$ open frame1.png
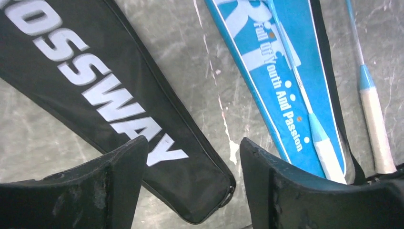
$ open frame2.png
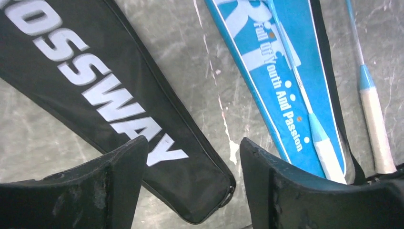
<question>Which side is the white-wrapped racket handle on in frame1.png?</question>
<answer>right</answer>
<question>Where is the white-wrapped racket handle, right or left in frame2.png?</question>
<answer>right</answer>
